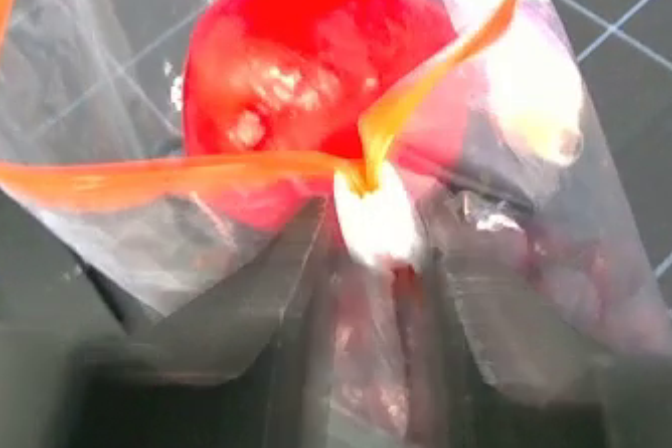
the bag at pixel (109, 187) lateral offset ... Left: 4.7 centimetres
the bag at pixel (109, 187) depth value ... 14.3 centimetres
